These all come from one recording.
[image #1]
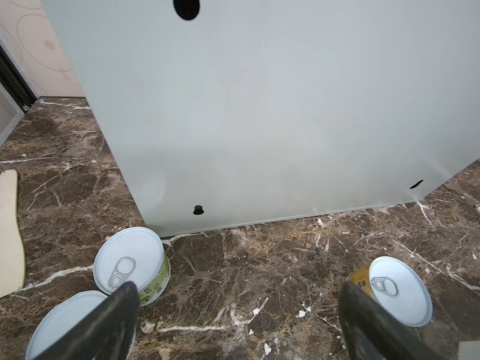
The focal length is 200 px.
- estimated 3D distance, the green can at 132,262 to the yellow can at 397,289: 325 millimeters.
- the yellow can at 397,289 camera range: 255 millimeters.
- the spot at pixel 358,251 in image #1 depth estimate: 344 millimeters.
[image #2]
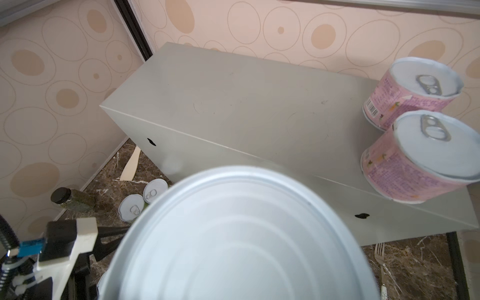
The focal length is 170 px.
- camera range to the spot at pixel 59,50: 481 millimeters.
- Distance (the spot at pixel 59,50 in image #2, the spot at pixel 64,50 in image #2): 12 millimeters.
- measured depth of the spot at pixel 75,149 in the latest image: 588 millimeters.
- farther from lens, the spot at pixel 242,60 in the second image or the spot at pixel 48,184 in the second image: The spot at pixel 48,184 in the second image.
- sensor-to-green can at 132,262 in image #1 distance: 232 millimeters.
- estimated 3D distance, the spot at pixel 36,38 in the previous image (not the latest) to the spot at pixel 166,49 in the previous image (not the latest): 529 millimeters.
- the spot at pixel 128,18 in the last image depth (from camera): 604 millimeters.
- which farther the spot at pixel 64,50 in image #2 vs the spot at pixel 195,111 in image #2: The spot at pixel 64,50 in image #2.
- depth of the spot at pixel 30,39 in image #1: 421 millimeters.
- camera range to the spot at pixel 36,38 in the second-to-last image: 421 millimeters.
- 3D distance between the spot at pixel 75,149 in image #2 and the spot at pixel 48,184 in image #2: 123 millimeters.
